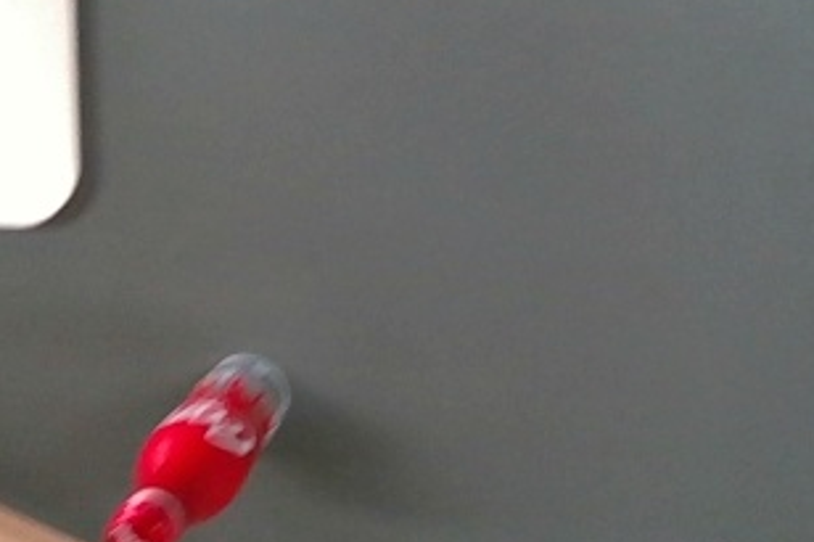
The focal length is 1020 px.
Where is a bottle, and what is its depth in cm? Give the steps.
Location: (194, 458)
Edge pixels: (157, 425), (234, 498)
Size in pixels = sqrt((234 - 157)^2 + (498 - 425)^2) = 106 px
Physical size: about 5.3 cm
Distance = focal length * physical size / size in pixels = 1020 * 5.3 / 106 = 51.0 cm
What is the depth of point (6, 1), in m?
0.581
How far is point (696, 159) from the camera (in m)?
0.578
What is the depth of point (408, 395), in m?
0.608
